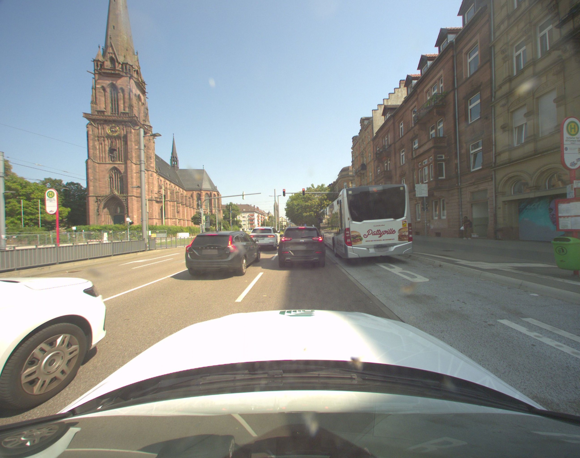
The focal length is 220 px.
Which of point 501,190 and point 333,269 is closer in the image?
point 333,269

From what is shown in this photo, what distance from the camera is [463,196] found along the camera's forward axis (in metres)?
17.3

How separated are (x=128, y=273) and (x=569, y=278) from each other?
12.7 meters

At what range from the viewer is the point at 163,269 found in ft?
28.3

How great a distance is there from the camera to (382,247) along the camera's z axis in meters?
8.09

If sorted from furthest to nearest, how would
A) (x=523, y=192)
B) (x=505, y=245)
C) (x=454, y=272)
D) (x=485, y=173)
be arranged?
1. (x=485, y=173)
2. (x=523, y=192)
3. (x=505, y=245)
4. (x=454, y=272)

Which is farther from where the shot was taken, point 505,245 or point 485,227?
point 485,227

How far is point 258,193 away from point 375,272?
65.4ft

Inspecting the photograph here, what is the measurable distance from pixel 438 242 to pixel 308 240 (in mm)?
12037

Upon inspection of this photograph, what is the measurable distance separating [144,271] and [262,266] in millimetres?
4605

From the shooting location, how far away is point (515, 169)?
1319 cm

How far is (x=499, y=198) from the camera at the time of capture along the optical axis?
14329mm

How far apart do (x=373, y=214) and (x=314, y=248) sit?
250cm

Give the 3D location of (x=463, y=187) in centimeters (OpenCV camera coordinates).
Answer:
(1351, -318, 1730)

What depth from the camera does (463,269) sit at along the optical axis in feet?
20.5

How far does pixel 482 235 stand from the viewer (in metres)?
16.8

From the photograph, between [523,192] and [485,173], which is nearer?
[523,192]

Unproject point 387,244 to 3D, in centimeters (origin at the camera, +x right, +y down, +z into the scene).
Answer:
(346, 60, 807)

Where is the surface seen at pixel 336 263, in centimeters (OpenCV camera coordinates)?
(183, 153, 944)

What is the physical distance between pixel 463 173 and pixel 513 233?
5.74m

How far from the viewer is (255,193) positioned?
82.2 ft

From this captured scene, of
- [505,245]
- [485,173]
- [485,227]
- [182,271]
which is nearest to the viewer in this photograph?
[182,271]

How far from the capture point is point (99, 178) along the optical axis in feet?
190
